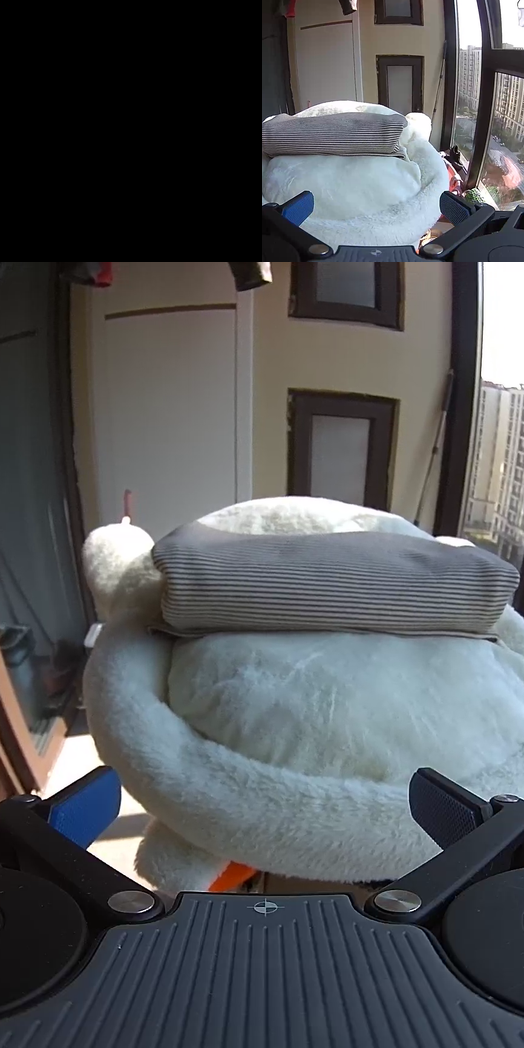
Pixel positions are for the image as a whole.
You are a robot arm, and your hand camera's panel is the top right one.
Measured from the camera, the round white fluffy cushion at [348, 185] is 27 cm away.
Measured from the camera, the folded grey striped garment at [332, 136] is 33 cm away.
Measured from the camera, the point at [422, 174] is 36 cm away.
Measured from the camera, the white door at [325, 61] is 162 cm away.
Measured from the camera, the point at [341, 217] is 24 cm away.
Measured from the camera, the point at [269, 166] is 31 cm away.
